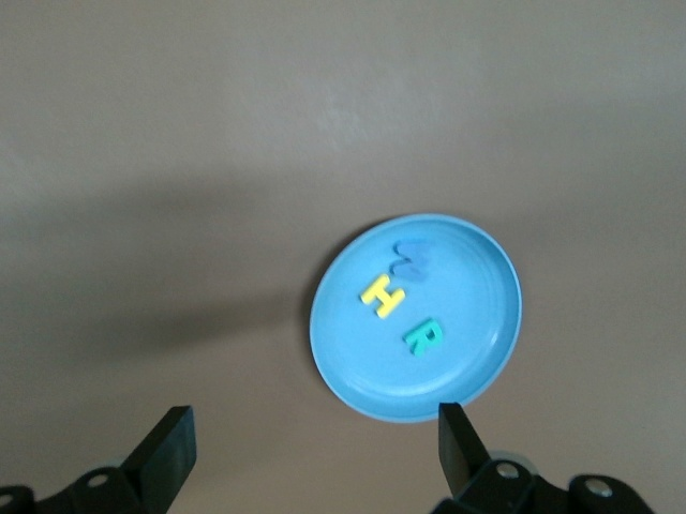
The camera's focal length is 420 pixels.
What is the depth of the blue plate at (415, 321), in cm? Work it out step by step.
Actual span ≈ 19.7 cm
Edge pixels: (317, 366), (514, 268)
Span in the image = √((514 - 317)² + (366 - 268)²) = 220 px
Distance from the camera = focal length · actual span / span in the image = 420 · 19.7 / 220 = 37.6 cm
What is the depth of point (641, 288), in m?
0.433
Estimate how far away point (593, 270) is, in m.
0.417
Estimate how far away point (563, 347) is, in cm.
43.3
